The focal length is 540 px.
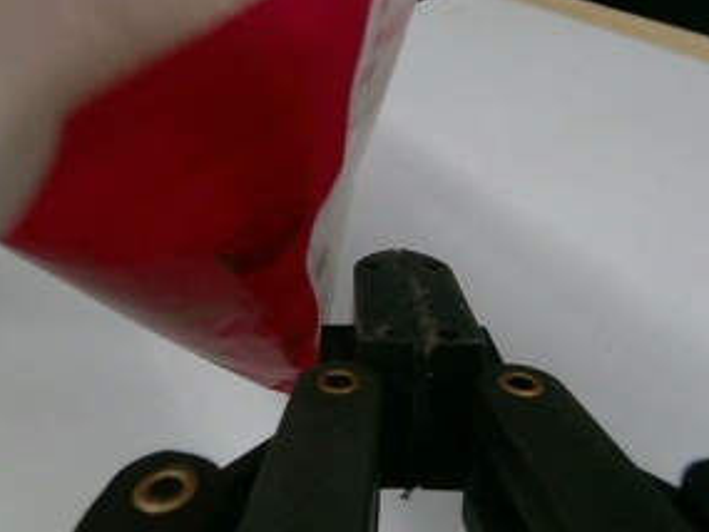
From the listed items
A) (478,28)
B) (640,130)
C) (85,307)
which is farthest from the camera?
(478,28)

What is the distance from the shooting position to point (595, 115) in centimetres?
33.0

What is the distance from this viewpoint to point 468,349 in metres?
0.08

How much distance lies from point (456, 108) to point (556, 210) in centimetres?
11.0

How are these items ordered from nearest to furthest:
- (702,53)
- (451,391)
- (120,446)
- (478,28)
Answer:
(451,391), (120,446), (702,53), (478,28)

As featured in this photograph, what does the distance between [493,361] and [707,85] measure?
1.185 ft

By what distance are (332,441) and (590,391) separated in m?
0.16

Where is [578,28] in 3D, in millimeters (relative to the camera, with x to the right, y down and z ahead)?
(175, -186, 419)

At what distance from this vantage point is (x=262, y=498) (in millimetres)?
54

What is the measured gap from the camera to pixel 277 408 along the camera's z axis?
0.20 metres

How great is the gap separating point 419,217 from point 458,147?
67 mm

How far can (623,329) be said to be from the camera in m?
0.22

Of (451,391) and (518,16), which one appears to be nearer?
(451,391)

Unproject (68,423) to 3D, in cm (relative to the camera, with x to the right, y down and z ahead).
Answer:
(-10.6, 5.9, 19.9)

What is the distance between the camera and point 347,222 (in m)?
0.27

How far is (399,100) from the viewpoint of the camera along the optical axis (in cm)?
35.5

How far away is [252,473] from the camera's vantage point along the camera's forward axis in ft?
0.21

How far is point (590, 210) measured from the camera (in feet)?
0.88

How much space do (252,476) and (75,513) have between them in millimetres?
148

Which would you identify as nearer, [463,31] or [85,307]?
[85,307]

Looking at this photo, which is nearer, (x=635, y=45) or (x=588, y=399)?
(x=588, y=399)

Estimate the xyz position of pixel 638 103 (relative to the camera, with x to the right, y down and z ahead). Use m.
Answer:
(0.176, -0.102, 0.337)
